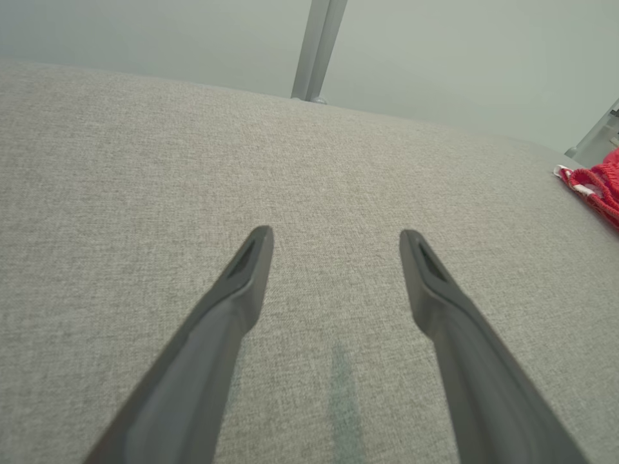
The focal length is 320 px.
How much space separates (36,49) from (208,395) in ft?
2.123

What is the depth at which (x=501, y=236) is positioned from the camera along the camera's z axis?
0.236 metres

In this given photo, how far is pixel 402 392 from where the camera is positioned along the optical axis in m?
0.135

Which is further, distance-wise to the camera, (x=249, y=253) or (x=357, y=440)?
(x=357, y=440)

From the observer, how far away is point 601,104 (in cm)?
85.9

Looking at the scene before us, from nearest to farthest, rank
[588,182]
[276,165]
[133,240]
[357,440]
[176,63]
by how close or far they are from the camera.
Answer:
[357,440]
[133,240]
[276,165]
[588,182]
[176,63]

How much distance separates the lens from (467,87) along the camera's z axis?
72.1cm

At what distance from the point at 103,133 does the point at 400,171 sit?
217 mm

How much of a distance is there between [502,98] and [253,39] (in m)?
0.639

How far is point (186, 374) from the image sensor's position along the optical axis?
0.061m

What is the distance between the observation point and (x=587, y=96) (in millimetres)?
824

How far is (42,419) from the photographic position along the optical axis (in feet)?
0.325

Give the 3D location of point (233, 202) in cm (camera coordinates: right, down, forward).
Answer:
(-4.4, -1.7, 18.3)

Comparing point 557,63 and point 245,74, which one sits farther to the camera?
point 557,63

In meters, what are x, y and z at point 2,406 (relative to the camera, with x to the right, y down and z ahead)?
(-0.097, 0.055, 0.098)

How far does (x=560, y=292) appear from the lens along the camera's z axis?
0.688 ft

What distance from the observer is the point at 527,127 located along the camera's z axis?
2.822 feet

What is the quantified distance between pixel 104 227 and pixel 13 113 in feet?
0.394

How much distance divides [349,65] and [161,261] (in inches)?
23.90

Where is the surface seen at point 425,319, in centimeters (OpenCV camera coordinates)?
(2.9, 2.2, 7.9)

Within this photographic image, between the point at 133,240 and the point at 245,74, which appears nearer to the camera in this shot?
the point at 133,240

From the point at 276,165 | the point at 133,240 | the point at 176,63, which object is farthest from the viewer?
the point at 176,63

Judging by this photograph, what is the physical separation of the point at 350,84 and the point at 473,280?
0.572 metres
